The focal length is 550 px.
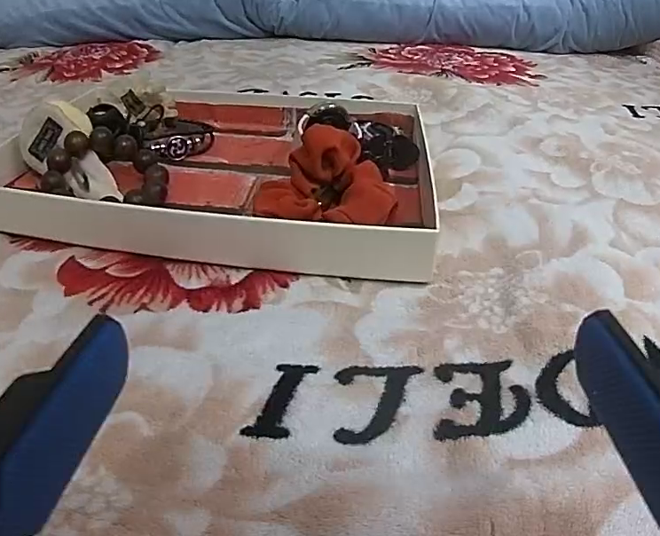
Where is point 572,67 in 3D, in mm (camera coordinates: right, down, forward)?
(391, -308, 771)

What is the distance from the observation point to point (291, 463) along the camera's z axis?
201 millimetres

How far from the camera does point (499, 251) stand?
328 millimetres

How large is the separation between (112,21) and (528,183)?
811 millimetres

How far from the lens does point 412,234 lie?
0.292 meters

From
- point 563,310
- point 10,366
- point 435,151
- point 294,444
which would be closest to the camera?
point 294,444

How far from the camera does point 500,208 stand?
373 mm

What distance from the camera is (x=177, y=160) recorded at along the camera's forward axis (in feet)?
1.432

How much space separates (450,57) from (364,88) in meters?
0.241

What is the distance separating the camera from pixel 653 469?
7.6cm

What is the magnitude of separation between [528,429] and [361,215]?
0.161 metres

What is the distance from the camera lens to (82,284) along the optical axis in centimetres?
29.2

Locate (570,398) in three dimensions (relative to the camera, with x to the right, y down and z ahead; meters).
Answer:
(0.104, 0.062, 0.222)

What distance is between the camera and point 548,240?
0.333 metres

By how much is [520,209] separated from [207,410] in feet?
0.837

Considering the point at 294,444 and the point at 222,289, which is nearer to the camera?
the point at 294,444

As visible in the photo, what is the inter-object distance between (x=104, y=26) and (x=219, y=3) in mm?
226

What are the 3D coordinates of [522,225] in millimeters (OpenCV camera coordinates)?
(128, -25, 351)

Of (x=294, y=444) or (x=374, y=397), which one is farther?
(x=374, y=397)

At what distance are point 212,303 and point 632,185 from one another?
0.334 metres

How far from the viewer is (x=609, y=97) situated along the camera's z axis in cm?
61.4

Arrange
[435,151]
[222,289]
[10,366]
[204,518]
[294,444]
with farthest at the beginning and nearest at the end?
[435,151], [222,289], [10,366], [294,444], [204,518]

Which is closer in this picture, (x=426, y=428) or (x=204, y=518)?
(x=204, y=518)
